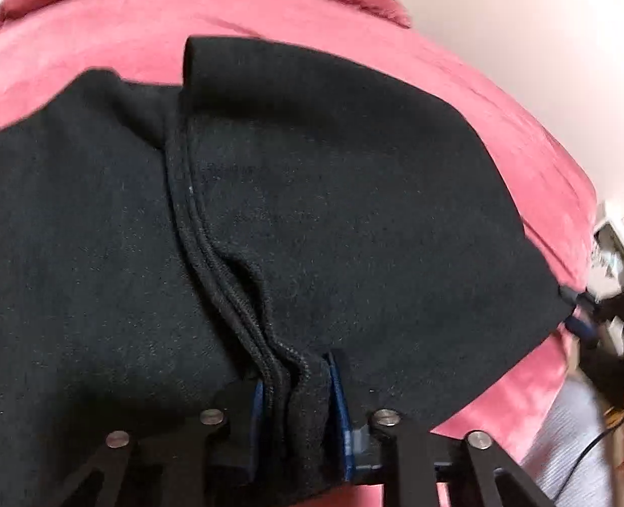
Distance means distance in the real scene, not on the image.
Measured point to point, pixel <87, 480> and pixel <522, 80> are 211.0 cm apart.
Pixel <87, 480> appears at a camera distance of 4.2 cm.
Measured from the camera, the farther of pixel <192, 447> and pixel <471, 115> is pixel <471, 115>.
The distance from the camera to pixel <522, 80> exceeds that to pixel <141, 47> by 102.6 cm.
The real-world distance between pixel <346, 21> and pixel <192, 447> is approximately 88.1 cm.
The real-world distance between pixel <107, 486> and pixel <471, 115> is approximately 60.1 cm.
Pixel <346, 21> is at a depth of 64.1 cm.
